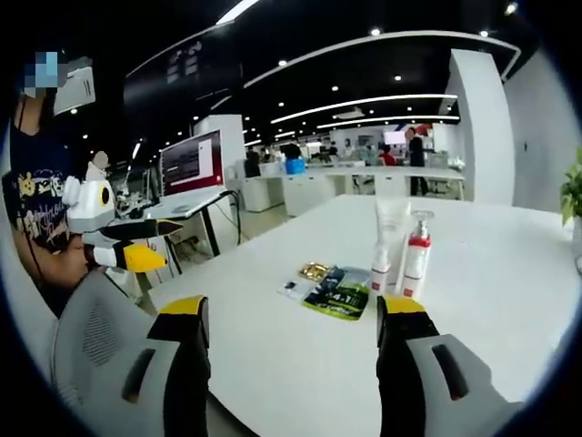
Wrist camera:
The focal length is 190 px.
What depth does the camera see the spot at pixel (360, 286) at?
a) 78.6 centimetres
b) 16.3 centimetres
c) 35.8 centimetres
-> c
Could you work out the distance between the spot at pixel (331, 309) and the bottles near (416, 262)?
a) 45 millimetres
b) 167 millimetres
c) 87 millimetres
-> b
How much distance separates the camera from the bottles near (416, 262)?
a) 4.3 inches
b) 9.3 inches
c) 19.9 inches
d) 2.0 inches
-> b
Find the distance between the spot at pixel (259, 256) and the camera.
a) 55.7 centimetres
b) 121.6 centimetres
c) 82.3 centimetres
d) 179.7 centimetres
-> a
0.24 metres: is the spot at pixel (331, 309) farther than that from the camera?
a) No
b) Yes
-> b
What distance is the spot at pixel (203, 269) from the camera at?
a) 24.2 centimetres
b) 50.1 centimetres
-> b
